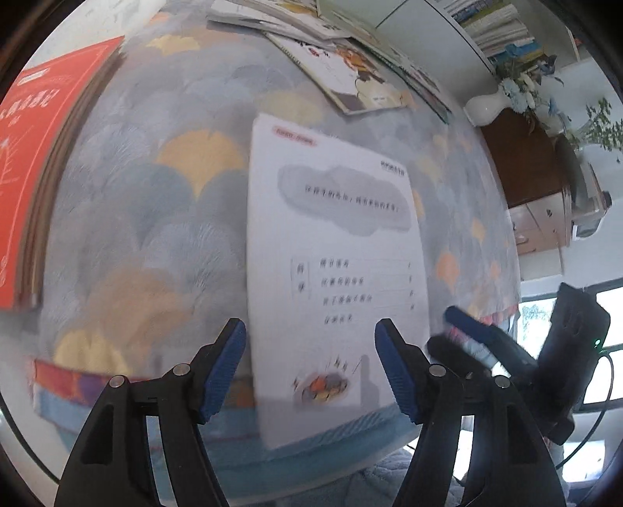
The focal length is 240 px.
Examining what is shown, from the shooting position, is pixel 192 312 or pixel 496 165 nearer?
pixel 192 312

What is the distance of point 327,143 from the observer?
0.613ft

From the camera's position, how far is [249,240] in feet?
0.46

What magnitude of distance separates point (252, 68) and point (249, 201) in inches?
5.65

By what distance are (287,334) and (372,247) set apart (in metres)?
0.10

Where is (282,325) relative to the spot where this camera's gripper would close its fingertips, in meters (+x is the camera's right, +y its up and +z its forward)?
(-0.016, -0.004, 0.009)

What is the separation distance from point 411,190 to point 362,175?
71 mm

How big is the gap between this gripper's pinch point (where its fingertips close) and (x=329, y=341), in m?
0.03

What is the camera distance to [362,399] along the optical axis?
15.6 centimetres

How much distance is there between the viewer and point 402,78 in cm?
31.2

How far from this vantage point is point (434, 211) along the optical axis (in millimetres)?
248

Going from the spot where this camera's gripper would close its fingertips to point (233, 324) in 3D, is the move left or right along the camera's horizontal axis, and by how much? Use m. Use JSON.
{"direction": "left", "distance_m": 0.036}

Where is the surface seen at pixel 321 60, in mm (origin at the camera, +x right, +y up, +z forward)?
(14, 239, 212)

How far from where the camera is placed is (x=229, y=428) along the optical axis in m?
0.11

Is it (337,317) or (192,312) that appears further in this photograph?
(337,317)

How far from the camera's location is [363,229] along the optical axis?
0.611 feet

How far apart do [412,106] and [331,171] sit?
0.25 metres

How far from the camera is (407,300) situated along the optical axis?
19.7cm

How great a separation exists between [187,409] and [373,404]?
15.2 centimetres

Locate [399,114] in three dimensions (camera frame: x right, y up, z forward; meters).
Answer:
(0.122, 0.199, 0.265)

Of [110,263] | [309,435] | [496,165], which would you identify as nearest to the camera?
[110,263]

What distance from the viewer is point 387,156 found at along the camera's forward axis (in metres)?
0.22

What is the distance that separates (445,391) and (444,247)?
0.735 feet

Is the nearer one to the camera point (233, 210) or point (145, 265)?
point (145, 265)

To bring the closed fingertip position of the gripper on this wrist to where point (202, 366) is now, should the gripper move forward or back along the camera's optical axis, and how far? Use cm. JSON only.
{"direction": "back", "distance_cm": 5.4}

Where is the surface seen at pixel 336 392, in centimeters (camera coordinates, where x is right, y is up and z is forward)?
(1.8, -9.1, 14.7)

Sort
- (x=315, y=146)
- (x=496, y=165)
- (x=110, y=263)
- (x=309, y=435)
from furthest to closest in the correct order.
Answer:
(x=496, y=165) → (x=315, y=146) → (x=309, y=435) → (x=110, y=263)
